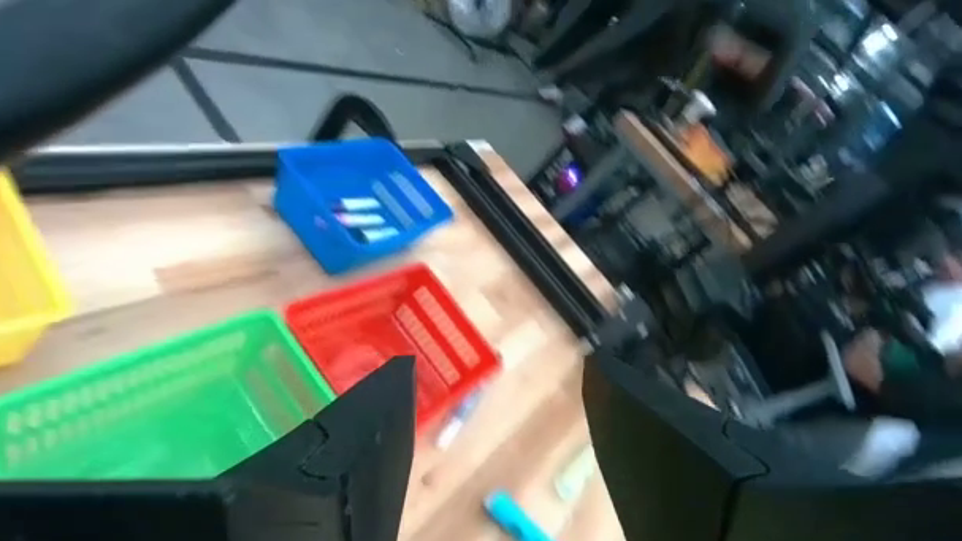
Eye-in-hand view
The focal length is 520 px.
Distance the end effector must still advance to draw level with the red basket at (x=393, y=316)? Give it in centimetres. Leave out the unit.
33.1
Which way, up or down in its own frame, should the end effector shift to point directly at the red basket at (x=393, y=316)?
down
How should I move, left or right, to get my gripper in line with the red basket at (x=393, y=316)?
left
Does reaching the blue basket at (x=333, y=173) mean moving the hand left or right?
left
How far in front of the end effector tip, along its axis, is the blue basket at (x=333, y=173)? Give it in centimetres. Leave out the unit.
42.0
